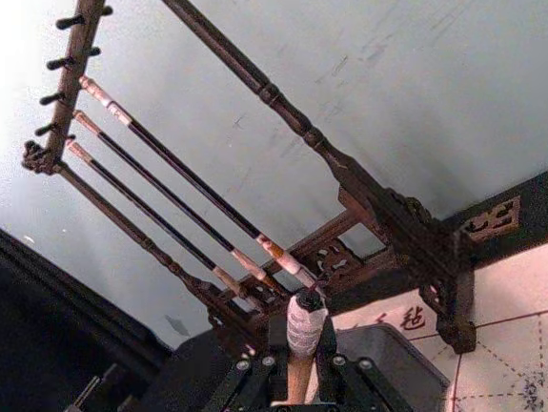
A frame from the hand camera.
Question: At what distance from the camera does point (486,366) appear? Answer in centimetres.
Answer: That's 21.7 centimetres.

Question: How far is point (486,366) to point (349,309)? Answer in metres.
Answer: About 0.181 metres, straight-line.

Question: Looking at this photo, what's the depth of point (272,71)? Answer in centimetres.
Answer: About 35.5 centimetres.

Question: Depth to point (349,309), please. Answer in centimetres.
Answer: 39.2 centimetres or so.

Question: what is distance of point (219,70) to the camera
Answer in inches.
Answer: The camera is 15.0 inches from point (219,70).

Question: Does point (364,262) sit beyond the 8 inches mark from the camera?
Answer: Yes

